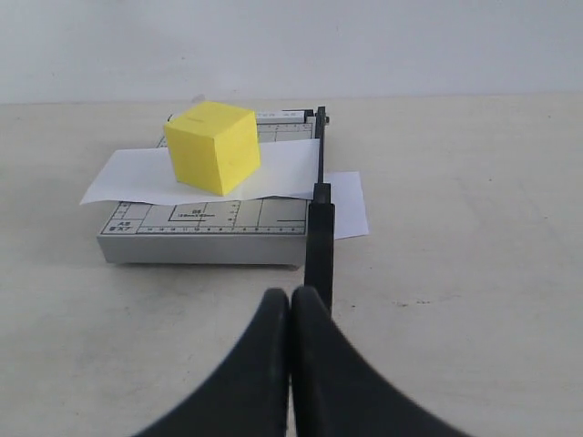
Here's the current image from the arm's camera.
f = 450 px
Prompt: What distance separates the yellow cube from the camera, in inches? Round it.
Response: Around 15 inches.

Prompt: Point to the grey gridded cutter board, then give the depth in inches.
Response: <201, 231>, 14 inches

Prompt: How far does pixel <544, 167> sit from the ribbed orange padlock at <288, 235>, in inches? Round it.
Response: Ribbed orange padlock not found.

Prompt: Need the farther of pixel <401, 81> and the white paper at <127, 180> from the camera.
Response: Pixel <401, 81>.

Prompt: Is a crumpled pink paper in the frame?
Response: No.

